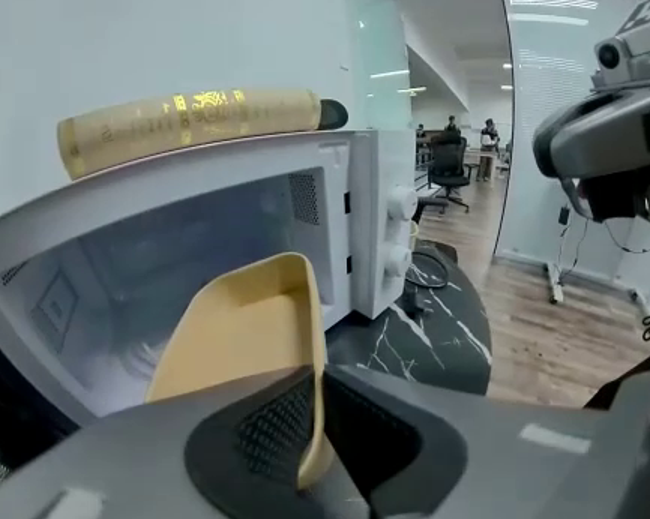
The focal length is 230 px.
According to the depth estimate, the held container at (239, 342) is 16.9 cm from the camera.
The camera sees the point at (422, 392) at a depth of 7.4 cm.
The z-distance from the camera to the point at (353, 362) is 26.4 cm.
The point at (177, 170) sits 12.6 cm from the camera.
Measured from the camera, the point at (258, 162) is 16.2 cm away.
